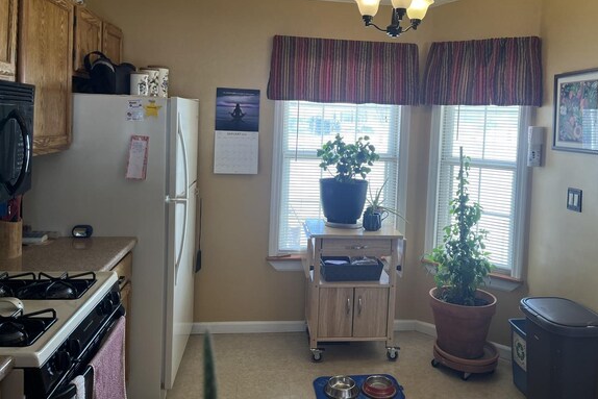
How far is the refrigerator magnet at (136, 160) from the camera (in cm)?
262.3
